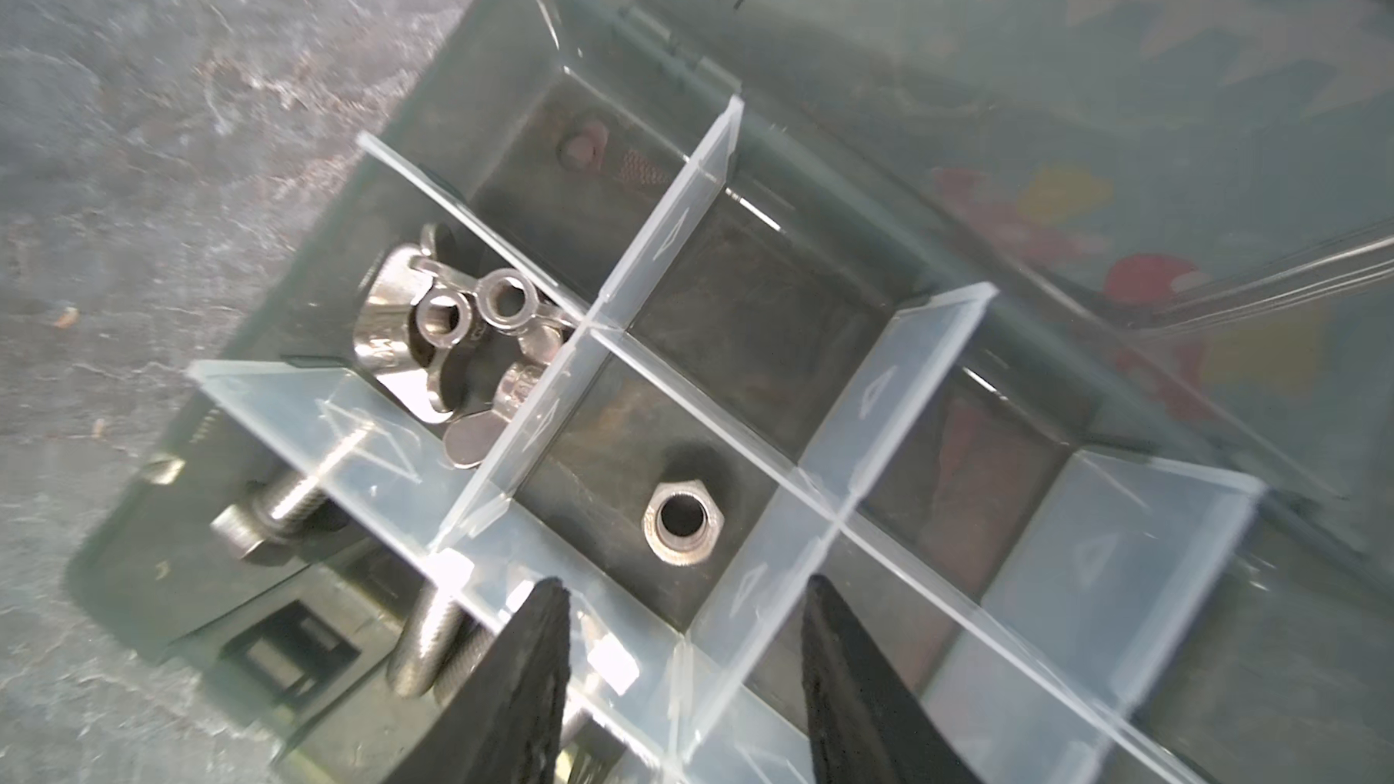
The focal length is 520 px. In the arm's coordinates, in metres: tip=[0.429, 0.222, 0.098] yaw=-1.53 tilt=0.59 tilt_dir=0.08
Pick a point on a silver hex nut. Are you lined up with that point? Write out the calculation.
Silver hex nut: pixel (680, 520)
Going straight down, the gripper lands at: (685, 514)
Error right in the picture ≈ -0.002 m
Error up in the picture ≈ -0.002 m
Picture right, in the arm's axes = (cos(yaw), sin(yaw)) = (cos(-1.53), sin(-1.53)) = (0.041, -0.999)
Picture up, in the arm's axes = (-sin(yaw), cos(yaw)) = (0.999, 0.041)
Move = error right · picture right + error up · picture up = -0.002 · (0.041, -0.999) + (-0.002) · (0.999, 0.041) = (-0.002, 0.002) m
New position = tip + move = (0.429, 0.222) + (-0.002, 0.002) = (0.427, 0.224) m
Distance to move = √((-0.002)² + 0.002²) = 0.003 m
Lined up (within 0.02 m)? 0.003 < 0.02, so yes
